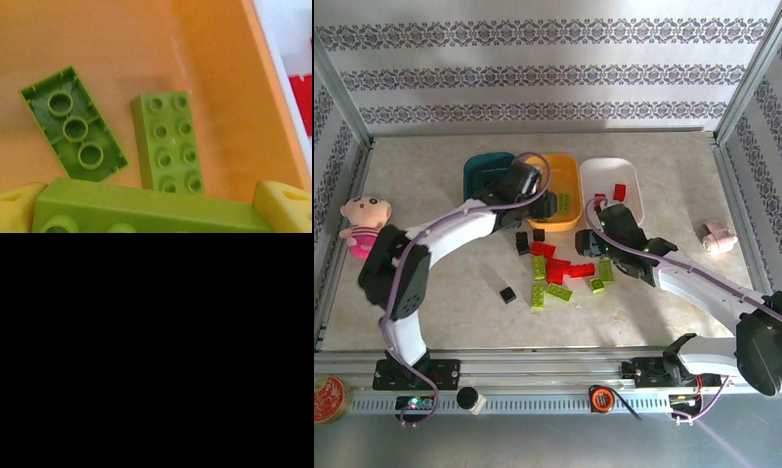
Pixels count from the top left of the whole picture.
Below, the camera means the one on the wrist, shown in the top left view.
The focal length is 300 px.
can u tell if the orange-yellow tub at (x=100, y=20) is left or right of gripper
Left
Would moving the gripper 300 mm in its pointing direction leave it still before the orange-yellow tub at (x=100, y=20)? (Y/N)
N
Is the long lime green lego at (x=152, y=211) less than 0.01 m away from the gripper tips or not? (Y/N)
N
